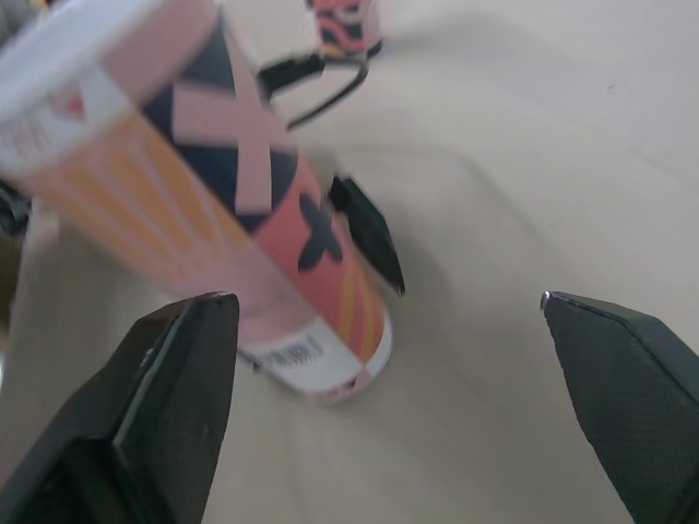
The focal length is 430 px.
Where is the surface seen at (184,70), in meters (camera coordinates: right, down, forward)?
(-0.037, -0.043, 0.094)

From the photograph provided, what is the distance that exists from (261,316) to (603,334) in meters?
0.094

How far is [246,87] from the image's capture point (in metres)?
0.110

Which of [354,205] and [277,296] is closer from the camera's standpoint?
[277,296]

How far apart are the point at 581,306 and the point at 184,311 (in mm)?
78

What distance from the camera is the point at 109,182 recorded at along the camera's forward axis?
0.095 m

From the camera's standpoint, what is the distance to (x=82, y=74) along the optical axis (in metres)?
0.084

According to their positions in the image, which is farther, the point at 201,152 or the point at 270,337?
the point at 270,337

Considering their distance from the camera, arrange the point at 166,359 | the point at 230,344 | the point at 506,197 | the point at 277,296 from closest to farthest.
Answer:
the point at 166,359 → the point at 230,344 → the point at 277,296 → the point at 506,197

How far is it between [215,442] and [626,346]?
74 millimetres

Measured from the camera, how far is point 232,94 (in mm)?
105

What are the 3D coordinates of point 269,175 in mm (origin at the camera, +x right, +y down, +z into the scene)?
(-22, -24, 116)

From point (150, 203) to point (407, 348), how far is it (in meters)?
0.134

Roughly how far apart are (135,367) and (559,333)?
8.6 cm

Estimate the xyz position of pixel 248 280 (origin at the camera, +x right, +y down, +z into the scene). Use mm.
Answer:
(-29, 5, 123)

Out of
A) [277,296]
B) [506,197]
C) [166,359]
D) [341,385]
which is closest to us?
[166,359]

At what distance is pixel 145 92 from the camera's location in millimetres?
90

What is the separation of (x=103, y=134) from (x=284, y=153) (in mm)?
47

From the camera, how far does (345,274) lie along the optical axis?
15.5 centimetres

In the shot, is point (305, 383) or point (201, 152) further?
point (305, 383)

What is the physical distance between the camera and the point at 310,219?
13.3cm

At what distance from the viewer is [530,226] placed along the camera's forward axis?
22.1 cm

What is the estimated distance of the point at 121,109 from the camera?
88mm
